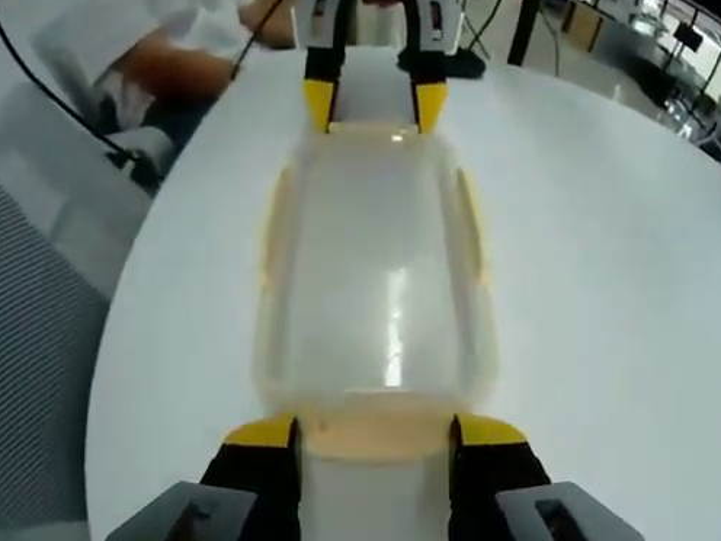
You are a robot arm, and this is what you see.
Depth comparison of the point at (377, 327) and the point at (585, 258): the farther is the point at (585, 258).
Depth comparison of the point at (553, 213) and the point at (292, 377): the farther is the point at (553, 213).
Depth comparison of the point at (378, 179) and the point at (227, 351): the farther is the point at (378, 179).
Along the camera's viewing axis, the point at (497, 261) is 17 cm out.
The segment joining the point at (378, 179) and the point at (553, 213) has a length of 13 cm.
